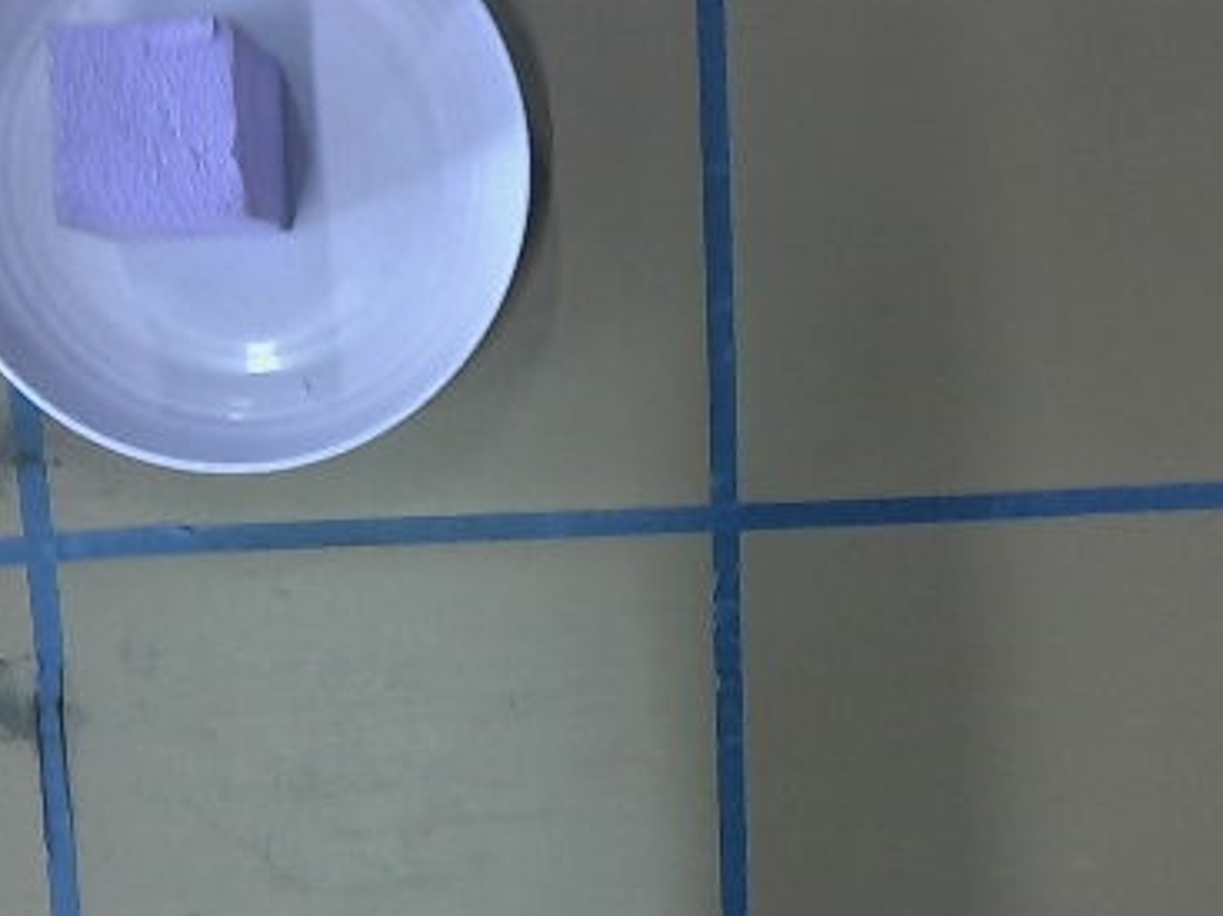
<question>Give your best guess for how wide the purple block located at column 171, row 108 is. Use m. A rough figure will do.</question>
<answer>Around 0.07 meters across.</answer>
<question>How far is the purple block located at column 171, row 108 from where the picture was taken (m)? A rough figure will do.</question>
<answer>Its depth is about 0.46 meters.</answer>
